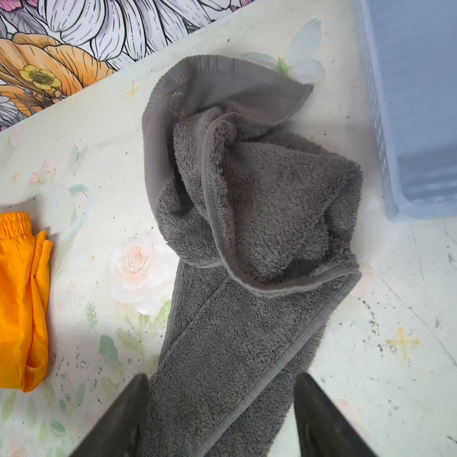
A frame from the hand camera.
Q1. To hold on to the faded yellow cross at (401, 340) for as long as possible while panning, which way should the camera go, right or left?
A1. right

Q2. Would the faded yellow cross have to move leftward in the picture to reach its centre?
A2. yes

